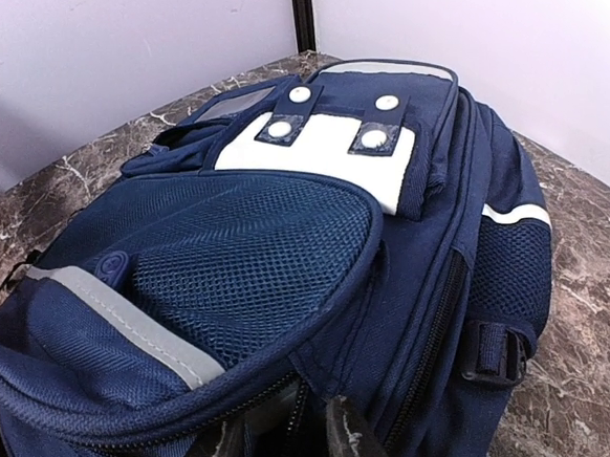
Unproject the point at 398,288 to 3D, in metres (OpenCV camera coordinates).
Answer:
(0.036, 0.023, 0.133)

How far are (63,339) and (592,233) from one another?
1.393 feet

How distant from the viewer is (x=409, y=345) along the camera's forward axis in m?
0.12

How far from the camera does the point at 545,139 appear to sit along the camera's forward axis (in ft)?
1.37

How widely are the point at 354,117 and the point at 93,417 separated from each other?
0.20 meters

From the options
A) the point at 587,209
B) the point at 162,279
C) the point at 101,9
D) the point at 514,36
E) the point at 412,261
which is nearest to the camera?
the point at 162,279

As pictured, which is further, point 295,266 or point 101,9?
point 101,9

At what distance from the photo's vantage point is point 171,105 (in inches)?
21.59

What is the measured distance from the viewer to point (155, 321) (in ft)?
0.31

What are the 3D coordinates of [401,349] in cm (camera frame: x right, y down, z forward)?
(3.4, 4.2, 11.8)

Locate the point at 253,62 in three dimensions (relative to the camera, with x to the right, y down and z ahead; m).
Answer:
(-0.102, -0.338, 0.672)

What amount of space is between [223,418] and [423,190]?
0.13 metres

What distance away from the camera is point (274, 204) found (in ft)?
0.45

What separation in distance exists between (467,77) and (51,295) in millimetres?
560

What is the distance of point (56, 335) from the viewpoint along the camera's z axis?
0.297ft

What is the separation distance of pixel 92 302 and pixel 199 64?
24.22 inches

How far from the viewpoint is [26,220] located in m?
0.37

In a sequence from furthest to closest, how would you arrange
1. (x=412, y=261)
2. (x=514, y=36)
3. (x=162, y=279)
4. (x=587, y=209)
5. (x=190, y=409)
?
(x=514, y=36) > (x=587, y=209) > (x=412, y=261) > (x=162, y=279) > (x=190, y=409)

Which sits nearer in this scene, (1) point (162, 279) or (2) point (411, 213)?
(1) point (162, 279)

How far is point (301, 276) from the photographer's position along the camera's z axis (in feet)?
0.35

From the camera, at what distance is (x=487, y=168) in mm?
191

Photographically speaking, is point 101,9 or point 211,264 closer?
point 211,264

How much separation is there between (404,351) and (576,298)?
9.35 inches
